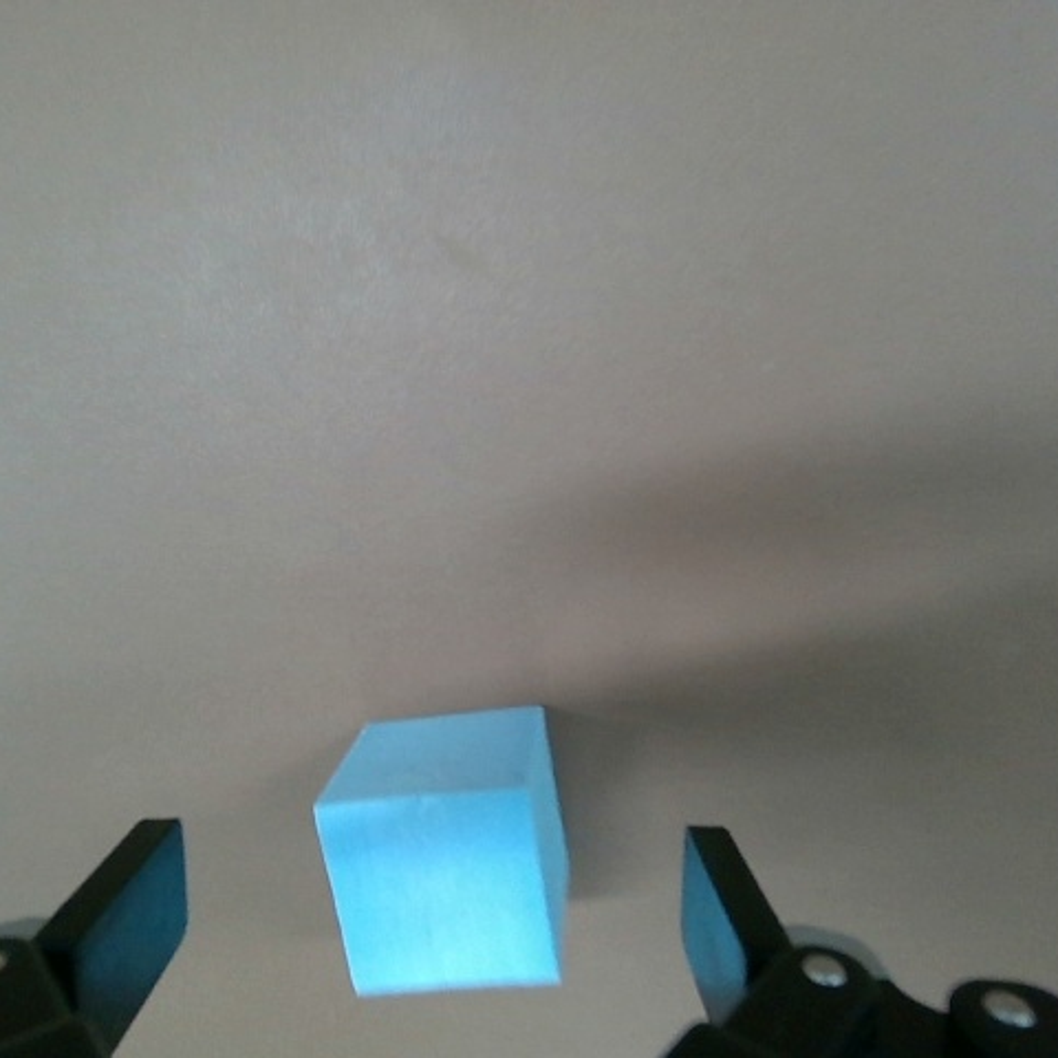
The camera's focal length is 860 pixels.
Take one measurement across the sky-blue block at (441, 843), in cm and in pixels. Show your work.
True span: about 8.1 cm
Endpoints: (427, 719), (458, 988)
Apparent span = sqrt((458 - 427)^2 + (988 - 719)^2) = 271 px
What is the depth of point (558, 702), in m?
0.282
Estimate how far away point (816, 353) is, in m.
0.254
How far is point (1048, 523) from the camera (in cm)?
25.5
